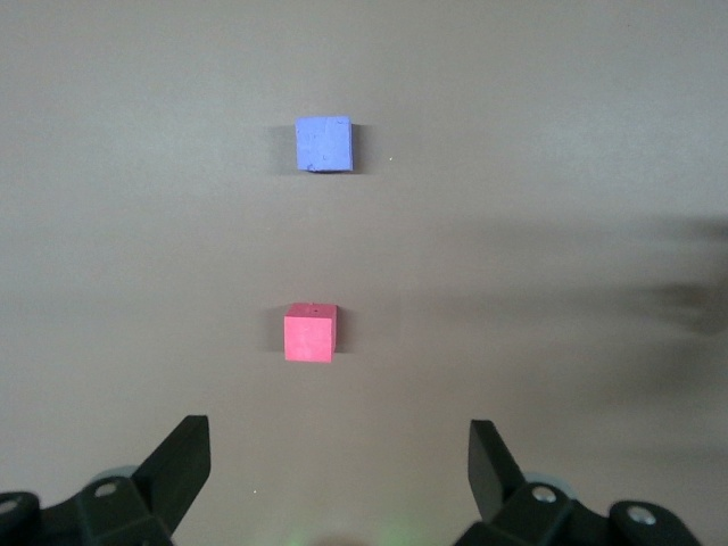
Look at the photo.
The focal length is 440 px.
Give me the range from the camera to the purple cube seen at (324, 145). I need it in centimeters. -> About 50.1 cm
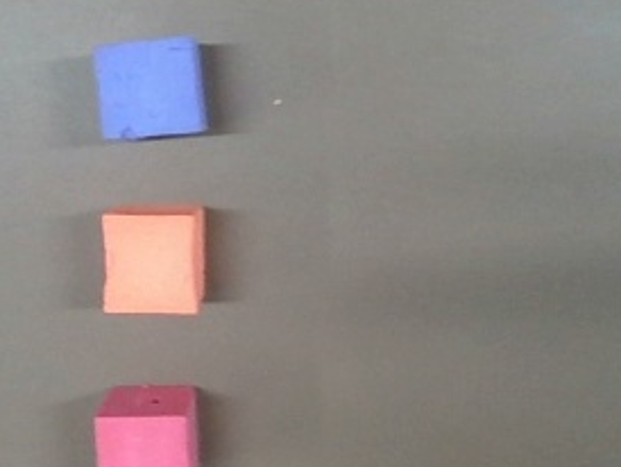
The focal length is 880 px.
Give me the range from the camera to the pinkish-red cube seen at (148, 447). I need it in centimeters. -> About 56.4 cm
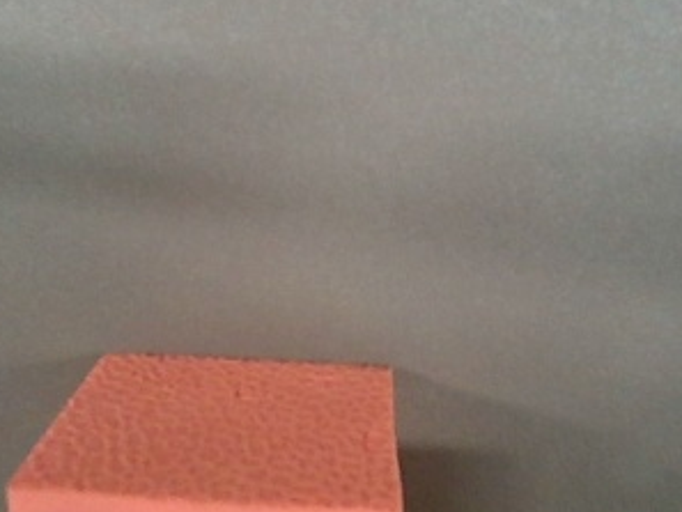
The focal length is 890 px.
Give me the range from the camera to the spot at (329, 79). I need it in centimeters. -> About 16.4 cm
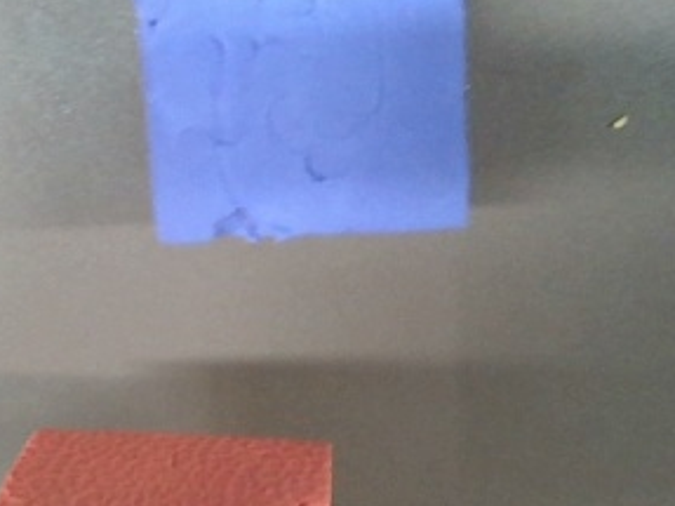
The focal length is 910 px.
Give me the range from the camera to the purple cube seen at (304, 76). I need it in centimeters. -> About 17.2 cm
